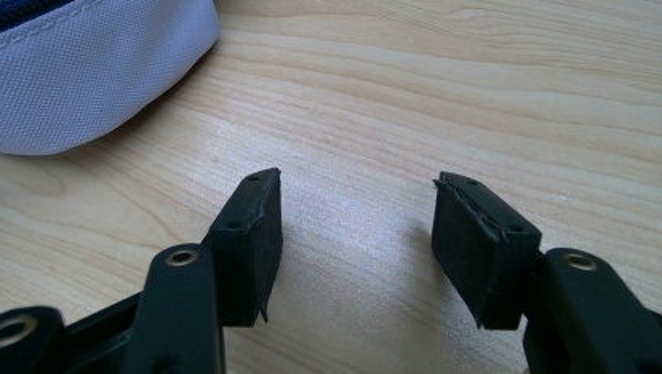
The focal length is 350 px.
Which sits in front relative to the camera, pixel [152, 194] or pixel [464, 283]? pixel [464, 283]
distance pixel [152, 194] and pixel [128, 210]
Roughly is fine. 9 mm
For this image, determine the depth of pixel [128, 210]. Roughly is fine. 111 mm
